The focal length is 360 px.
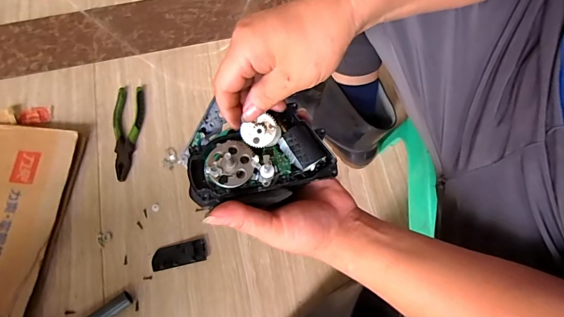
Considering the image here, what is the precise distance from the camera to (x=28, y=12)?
84.0cm

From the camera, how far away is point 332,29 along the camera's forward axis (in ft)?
0.84

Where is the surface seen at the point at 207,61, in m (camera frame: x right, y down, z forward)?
(-0.160, -0.208, 0.765)

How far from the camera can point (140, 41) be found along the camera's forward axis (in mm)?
805

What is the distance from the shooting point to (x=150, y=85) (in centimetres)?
75.8

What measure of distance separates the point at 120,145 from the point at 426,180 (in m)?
0.57

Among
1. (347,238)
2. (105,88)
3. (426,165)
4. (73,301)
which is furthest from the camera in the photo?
(105,88)

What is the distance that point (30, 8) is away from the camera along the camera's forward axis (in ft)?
2.77

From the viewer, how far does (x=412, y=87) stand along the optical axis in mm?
395

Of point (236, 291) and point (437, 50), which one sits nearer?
point (437, 50)

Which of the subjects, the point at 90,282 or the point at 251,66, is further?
the point at 90,282

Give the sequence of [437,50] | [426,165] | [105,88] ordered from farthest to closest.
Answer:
[105,88] > [426,165] > [437,50]

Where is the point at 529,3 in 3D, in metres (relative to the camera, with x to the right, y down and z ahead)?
(0.241, -0.151, 0.349)

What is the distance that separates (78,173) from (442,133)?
652 millimetres

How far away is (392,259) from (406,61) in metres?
0.22

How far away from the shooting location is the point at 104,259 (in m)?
0.65

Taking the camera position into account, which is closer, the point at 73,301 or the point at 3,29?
the point at 73,301

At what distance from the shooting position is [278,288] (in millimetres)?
630

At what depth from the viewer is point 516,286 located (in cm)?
24.7

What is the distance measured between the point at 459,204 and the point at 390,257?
106 mm

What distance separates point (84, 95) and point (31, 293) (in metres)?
0.40

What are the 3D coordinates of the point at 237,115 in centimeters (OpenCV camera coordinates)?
(-3.7, -3.7, 30.1)

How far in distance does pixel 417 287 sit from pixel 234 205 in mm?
152
